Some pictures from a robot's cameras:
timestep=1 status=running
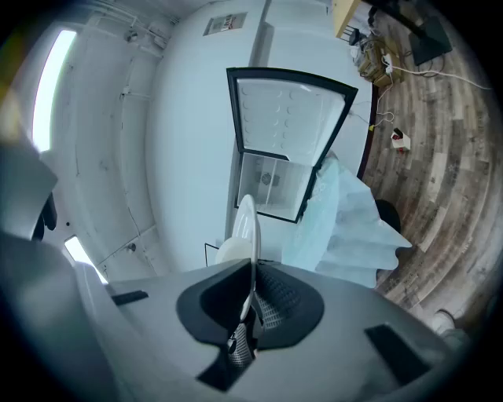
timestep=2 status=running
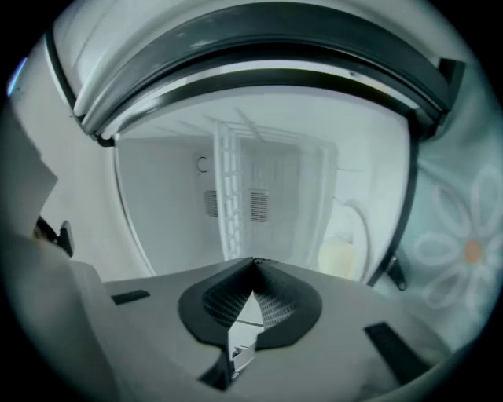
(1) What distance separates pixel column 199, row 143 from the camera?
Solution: 240mm.
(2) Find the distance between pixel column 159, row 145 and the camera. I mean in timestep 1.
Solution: 1350mm.
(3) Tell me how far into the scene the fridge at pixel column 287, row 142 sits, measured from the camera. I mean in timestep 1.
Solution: 500mm.
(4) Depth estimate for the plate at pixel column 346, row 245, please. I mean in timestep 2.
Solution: 166mm.
